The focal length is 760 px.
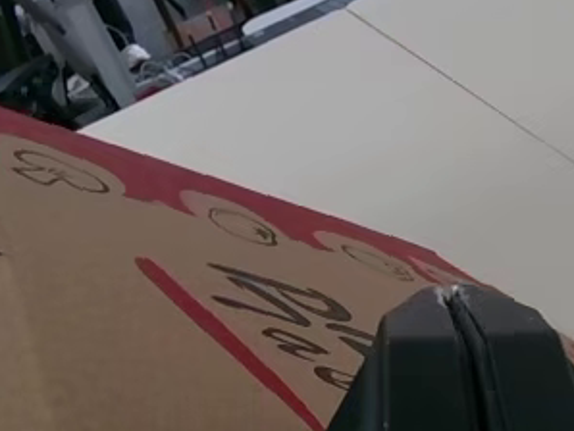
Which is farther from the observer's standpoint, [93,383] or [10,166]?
[10,166]

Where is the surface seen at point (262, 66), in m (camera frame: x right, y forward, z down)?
(-0.021, 0.699, -0.135)

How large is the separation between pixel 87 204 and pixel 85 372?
2.78 inches

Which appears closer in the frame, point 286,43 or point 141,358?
point 141,358

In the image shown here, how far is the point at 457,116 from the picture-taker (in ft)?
1.598

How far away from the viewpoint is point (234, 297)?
13.7 cm

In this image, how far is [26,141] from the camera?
187mm

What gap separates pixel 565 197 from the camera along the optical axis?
0.376 m

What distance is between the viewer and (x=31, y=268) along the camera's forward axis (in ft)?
0.380

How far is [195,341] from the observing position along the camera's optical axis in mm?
110

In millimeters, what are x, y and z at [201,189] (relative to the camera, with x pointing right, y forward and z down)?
(-23, 214, -7)

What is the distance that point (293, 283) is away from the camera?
164 millimetres

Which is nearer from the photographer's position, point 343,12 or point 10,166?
point 10,166

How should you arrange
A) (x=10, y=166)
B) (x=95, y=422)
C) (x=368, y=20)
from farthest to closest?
(x=368, y=20)
(x=10, y=166)
(x=95, y=422)

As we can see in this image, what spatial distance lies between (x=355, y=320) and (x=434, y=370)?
0.089 meters

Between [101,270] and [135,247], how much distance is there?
0.020 metres

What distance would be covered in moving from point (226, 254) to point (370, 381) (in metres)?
0.096

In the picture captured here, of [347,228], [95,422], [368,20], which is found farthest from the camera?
[368,20]

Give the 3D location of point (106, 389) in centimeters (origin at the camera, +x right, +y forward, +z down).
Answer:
(-2.1, 9.1, 2.0)

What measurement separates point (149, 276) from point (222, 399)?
0.128 feet

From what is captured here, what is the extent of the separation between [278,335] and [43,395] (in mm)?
45

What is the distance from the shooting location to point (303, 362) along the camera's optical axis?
0.119 meters

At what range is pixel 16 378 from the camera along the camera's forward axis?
0.090 meters
